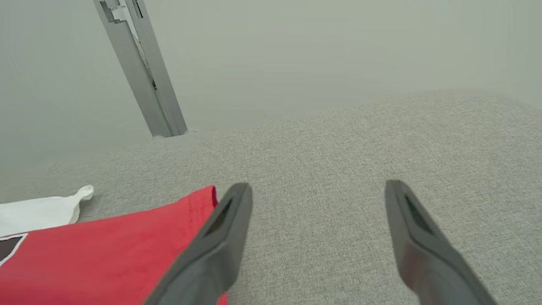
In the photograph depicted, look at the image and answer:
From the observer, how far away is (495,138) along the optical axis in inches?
11.71

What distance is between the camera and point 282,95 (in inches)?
27.48

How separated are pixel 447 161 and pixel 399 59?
1.490ft

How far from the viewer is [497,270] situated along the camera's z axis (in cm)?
18.0

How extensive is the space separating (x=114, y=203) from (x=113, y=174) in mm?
60

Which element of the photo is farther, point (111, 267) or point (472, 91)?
point (472, 91)

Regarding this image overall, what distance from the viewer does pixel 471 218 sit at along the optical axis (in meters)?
0.217

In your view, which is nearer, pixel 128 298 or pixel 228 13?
pixel 128 298

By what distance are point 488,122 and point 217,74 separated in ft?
1.606

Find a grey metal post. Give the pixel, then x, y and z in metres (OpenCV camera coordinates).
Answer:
(128, 37), at (-0.254, -0.206, 0.631)

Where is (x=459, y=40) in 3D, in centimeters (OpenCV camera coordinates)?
(38.9, -23.0, 65.4)

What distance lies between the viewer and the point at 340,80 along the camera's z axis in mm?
686

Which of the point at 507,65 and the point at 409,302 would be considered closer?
the point at 409,302

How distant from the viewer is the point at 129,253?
208 mm

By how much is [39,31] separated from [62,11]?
0.185 feet

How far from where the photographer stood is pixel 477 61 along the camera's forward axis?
2.220ft

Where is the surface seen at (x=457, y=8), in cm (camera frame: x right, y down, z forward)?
(36.6, -28.3, 62.3)

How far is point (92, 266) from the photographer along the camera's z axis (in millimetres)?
207
